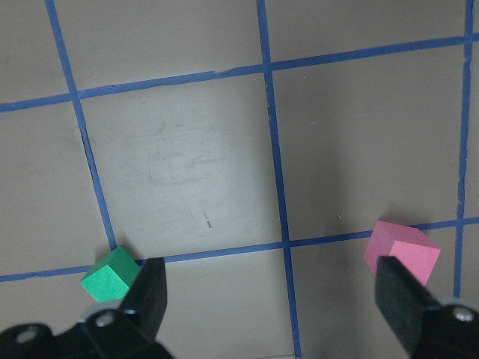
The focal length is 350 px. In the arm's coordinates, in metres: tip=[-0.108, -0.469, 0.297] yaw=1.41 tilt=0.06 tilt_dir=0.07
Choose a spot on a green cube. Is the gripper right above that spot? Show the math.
Green cube: pixel (108, 280)
Where the gripper would land: (256, 147)
Offset right in the image ≈ -0.190 m
Offset up in the image ≈ -0.158 m
Image right, in the arm's axes = (cos(yaw), sin(yaw)) = (cos(1.41), sin(1.41)) = (0.160, 0.987)
Image up, in the arm's axes = (-sin(yaw), cos(yaw)) = (-0.987, 0.160)
Move = offset right × image right + offset up × image up = -0.190 × (0.160, 0.987) + (-0.158) × (-0.987, 0.160) = (0.126, -0.213) m
New position = tip + move = (-0.108, -0.469) + (0.126, -0.213) = (0.018, -0.682) m
Distance to move = √(0.126² + (-0.213)²) = 0.247 m
Lined up (within 0.02 m)? 0.247 ≥ 0.02, so no
